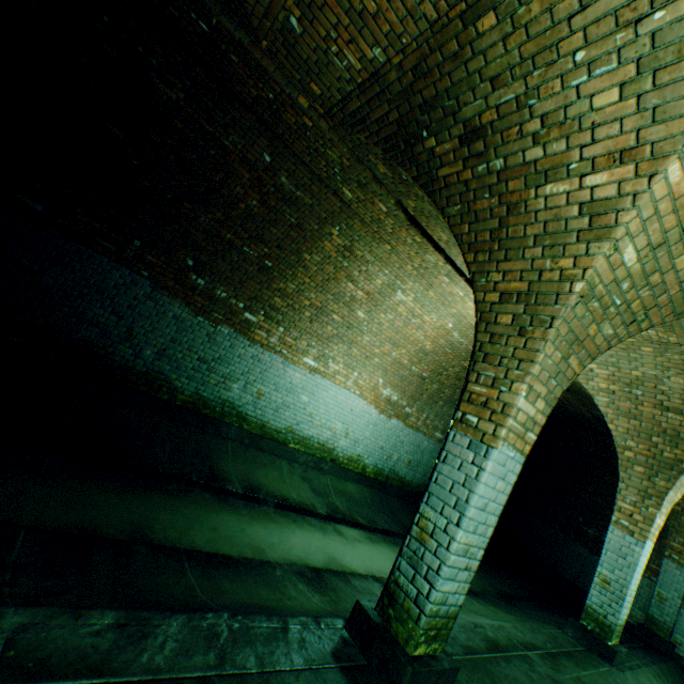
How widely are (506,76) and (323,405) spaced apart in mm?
6429

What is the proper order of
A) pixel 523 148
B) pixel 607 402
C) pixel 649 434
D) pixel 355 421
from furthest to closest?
1. pixel 355 421
2. pixel 607 402
3. pixel 649 434
4. pixel 523 148

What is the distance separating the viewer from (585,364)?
2.98m

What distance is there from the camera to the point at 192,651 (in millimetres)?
1887

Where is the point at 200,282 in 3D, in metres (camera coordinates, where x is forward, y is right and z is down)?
(5.93, -2.45, -1.03)

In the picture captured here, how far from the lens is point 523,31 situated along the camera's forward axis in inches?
89.3

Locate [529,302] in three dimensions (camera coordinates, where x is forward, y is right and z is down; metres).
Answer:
(2.80, 1.54, -0.32)

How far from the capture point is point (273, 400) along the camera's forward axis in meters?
7.04

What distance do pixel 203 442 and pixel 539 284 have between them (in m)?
5.58

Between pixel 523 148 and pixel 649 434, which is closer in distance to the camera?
pixel 523 148

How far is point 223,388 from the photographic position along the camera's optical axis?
21.2 ft

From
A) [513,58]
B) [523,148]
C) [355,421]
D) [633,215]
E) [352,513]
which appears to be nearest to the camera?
[633,215]

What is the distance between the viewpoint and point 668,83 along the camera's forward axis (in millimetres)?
1932

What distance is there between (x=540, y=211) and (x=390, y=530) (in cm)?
693

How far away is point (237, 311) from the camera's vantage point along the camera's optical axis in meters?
6.35

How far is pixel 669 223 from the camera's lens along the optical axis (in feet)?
7.63

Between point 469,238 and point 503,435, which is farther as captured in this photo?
point 469,238

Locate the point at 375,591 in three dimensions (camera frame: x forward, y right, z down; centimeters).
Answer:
(434, 43, 317)

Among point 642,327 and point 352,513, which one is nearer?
point 642,327

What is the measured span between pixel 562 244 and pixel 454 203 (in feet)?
3.61

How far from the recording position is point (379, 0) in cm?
259

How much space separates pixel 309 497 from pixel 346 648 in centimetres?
421

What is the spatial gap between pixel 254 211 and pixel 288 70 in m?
2.37
